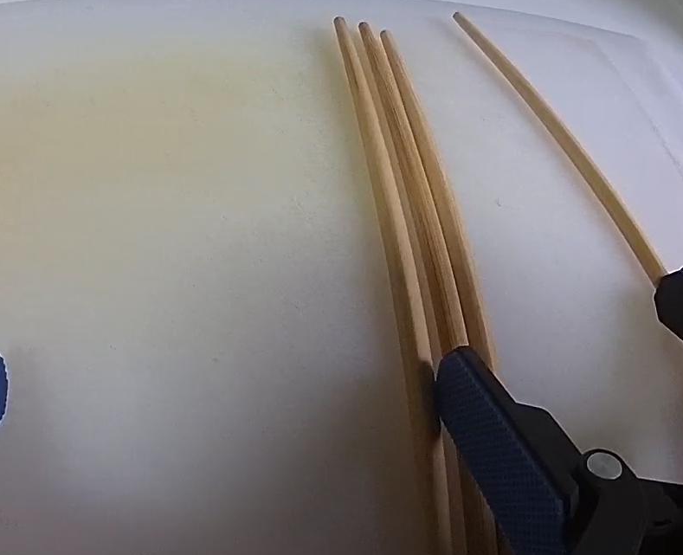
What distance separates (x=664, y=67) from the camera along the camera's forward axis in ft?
0.83

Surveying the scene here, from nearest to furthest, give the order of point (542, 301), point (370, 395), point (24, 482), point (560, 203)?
1. point (24, 482)
2. point (370, 395)
3. point (542, 301)
4. point (560, 203)

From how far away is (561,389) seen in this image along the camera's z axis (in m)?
0.14

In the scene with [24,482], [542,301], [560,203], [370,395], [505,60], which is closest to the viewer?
[24,482]

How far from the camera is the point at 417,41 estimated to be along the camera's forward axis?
0.643 feet

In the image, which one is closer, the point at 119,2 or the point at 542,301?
the point at 542,301

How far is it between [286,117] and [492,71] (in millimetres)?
94

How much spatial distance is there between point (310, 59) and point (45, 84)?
93 millimetres

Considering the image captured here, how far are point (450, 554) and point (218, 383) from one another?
6.8 centimetres

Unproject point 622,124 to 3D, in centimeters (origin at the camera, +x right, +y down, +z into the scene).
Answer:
(12.9, -6.1, 20.7)

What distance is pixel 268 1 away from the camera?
0.621 ft

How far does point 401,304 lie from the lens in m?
0.14

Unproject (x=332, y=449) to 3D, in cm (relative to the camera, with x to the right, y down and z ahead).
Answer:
(-0.1, 3.9, 11.8)

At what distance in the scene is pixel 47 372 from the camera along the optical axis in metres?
0.11

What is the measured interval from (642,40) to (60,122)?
13.37 inches

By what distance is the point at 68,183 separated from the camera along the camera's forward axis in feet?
0.43

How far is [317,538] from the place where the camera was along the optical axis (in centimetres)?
10.8

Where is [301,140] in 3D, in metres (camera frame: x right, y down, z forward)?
(-0.012, -0.041, 0.157)

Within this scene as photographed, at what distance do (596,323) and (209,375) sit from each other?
0.12m

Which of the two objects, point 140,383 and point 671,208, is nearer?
point 140,383

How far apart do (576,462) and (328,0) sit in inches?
7.53

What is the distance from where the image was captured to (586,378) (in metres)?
0.14

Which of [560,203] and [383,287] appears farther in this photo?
[560,203]
